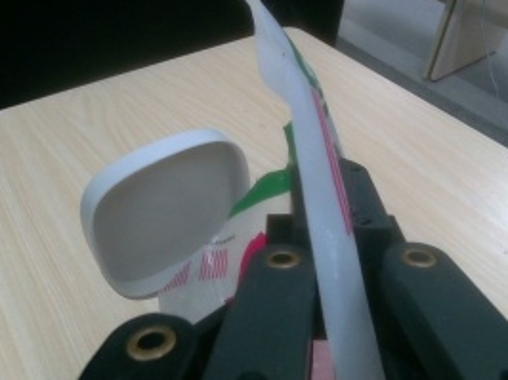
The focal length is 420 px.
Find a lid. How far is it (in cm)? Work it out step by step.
Position in the image: (161, 195)
Edges: (97, 263), (224, 136)
Size in the image = √((224 − 97)² + (263 − 136)²) = 180 px
True size ≈ 7.2 cm
Depth = focal length × true size ÷ size in the image = 420 × 7.2 ÷ 180 = 16.8 cm
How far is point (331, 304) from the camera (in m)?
0.070
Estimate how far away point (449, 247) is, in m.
0.362
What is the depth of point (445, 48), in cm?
169.9
